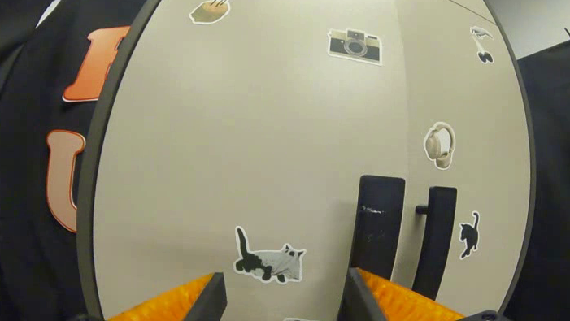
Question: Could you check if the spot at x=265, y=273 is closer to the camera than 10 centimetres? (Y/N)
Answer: N

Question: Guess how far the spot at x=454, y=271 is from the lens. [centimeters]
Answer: 24.8 centimetres

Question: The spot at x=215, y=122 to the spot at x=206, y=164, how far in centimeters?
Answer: 4.6 centimetres

